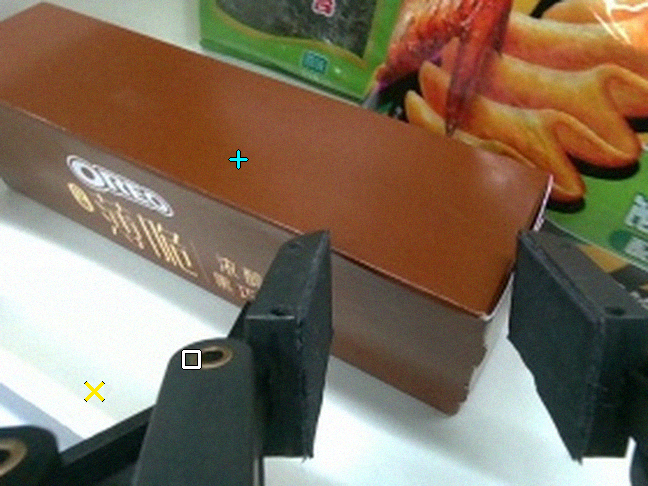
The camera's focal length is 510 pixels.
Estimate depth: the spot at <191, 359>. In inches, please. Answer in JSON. {"result_in": 2.7}
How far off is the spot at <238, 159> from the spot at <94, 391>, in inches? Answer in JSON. {"result_in": 3.0}
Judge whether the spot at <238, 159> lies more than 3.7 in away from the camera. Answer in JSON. {"result": true}
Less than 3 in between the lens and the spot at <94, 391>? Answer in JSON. {"result": false}
